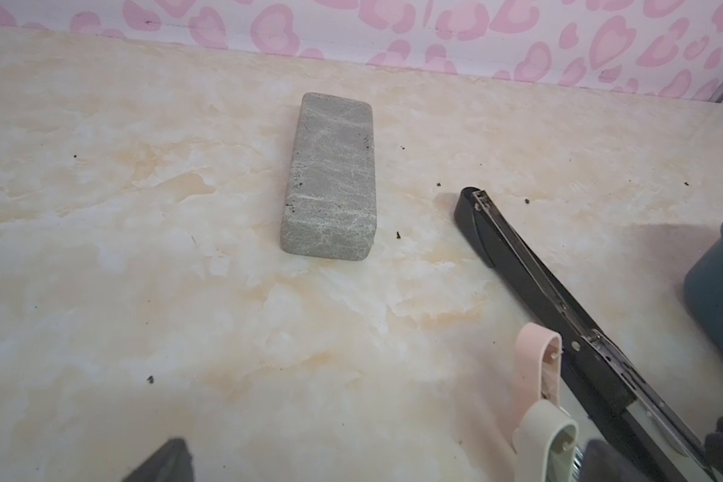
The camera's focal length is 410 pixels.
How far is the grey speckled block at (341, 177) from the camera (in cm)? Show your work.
Physical size ≈ 6.5 cm
Endpoints: (289, 171), (375, 182)
Apparent size = √((375 − 289)² + (182 − 171)²) = 87 px
Distance = focal length × physical size / apparent size = 410 × 6.5 / 87 = 30.6 cm
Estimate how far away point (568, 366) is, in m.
0.270
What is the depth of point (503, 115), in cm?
50.4
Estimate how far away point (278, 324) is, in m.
0.256
